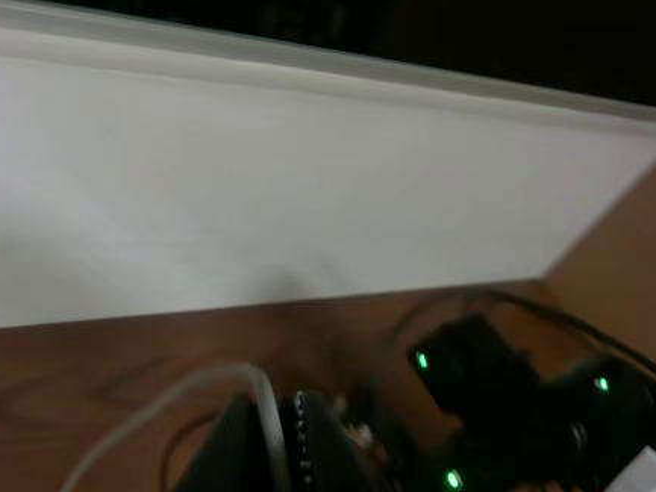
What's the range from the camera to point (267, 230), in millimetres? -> 622
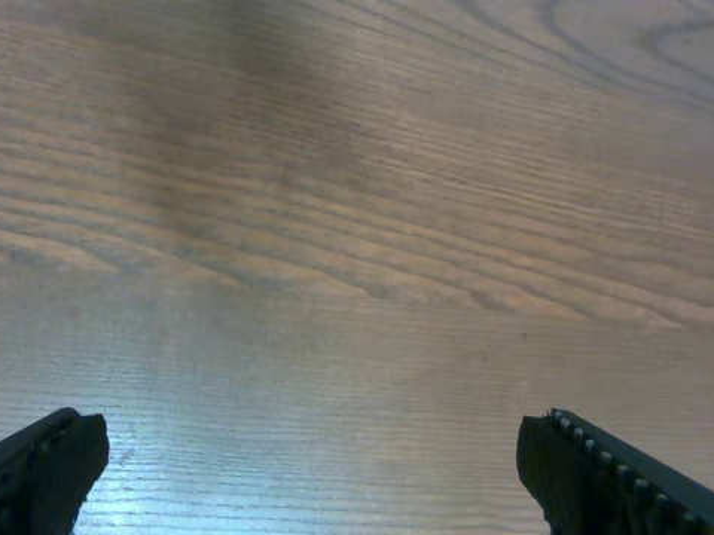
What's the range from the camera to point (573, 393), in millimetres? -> 388
